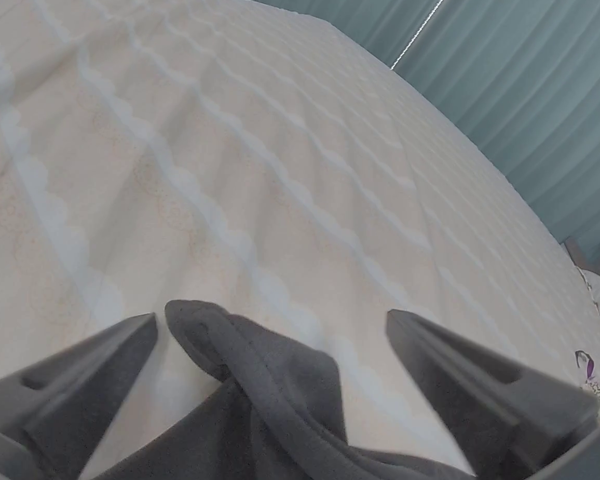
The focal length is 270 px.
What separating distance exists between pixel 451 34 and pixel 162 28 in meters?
1.269

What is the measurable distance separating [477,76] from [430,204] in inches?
44.72

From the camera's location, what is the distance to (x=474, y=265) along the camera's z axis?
31.0 cm

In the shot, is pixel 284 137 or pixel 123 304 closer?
pixel 123 304

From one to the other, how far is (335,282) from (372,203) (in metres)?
0.106

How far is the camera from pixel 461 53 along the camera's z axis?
0.938m

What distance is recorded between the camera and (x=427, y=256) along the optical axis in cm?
25.9

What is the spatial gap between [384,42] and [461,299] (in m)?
1.302

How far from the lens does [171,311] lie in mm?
109

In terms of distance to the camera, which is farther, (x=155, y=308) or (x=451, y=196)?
(x=451, y=196)

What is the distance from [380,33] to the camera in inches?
40.77

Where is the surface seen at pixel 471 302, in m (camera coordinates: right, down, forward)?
(0.180, 0.071, 0.264)

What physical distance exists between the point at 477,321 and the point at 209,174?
0.940 ft

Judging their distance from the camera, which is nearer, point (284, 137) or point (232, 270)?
point (232, 270)

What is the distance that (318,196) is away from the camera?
21.7 centimetres

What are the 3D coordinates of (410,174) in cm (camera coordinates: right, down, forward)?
(15.1, -8.4, 34.5)

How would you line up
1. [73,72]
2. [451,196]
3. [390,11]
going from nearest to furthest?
[73,72] → [451,196] → [390,11]

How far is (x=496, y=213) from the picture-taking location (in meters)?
0.505

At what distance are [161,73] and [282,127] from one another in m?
0.127

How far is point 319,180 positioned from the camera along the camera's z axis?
228 millimetres

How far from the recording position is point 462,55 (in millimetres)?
941

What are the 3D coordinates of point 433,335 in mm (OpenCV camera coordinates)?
(43, 31, 82)

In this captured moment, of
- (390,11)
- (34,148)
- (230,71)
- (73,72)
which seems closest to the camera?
(34,148)
